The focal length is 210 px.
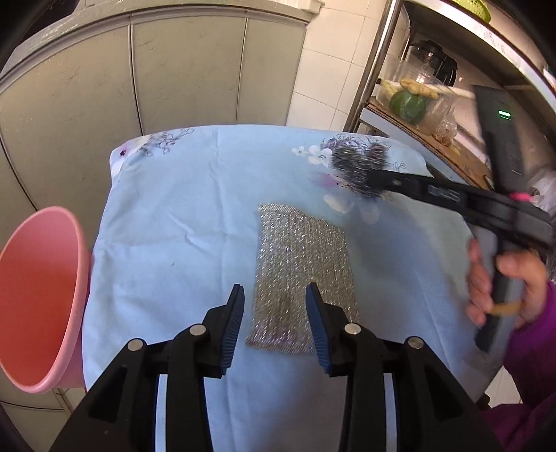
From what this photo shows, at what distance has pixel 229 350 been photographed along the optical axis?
8.0 cm

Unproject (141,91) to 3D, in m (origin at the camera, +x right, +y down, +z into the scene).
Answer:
(-0.367, -0.392, 0.396)

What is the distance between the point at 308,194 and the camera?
23.9cm

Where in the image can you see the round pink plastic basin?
[38, 289]

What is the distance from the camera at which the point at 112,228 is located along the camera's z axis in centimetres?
16.4

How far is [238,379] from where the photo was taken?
0.400 ft

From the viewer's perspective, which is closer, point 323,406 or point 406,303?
point 323,406

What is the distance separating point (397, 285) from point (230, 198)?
194mm

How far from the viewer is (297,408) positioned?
11.4 centimetres

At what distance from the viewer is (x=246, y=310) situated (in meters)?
0.155

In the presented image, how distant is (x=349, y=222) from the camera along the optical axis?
0.227 m

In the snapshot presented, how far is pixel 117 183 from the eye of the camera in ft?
0.645

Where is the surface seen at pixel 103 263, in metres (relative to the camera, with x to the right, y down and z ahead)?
(-0.154, 0.024, 0.143)

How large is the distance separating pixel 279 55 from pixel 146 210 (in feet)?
2.936

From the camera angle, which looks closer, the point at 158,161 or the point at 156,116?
the point at 158,161

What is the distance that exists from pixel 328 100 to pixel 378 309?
99.3 cm

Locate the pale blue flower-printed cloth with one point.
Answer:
[181, 223]

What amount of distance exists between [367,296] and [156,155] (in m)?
0.293

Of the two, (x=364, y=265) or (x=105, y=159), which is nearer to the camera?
(x=364, y=265)
